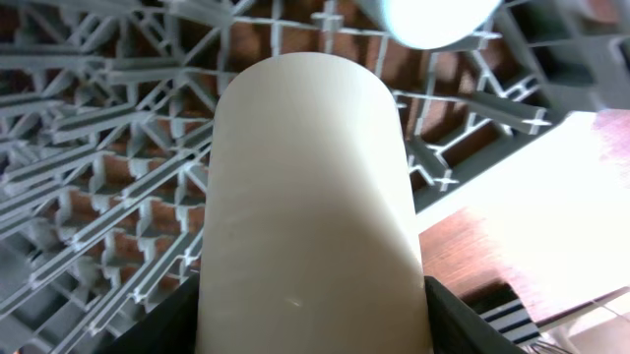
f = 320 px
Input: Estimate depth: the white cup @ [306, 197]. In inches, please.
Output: Its depth is about 2.9 in.
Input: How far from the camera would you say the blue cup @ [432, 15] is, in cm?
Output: The camera is 13.3 cm from the blue cup @ [432, 15].
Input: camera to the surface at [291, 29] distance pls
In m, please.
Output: 0.234 m from the camera.
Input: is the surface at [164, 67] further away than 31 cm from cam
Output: No
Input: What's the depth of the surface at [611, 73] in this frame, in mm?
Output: It's about 168 mm away.
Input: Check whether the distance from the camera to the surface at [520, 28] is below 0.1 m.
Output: No
